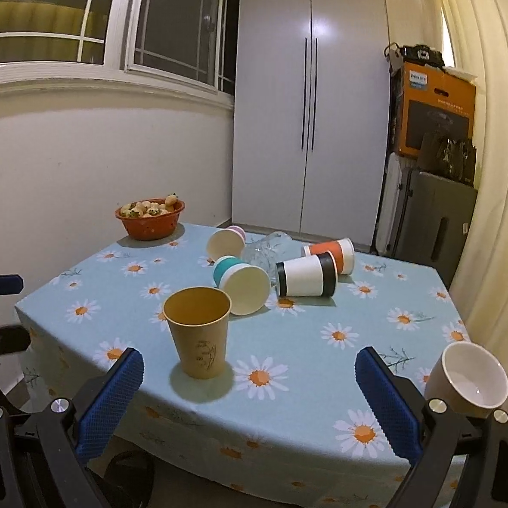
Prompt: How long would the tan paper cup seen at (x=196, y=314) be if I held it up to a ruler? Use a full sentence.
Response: Measured end to end, the tan paper cup seen at (x=196, y=314) is approximately 10.1 cm.

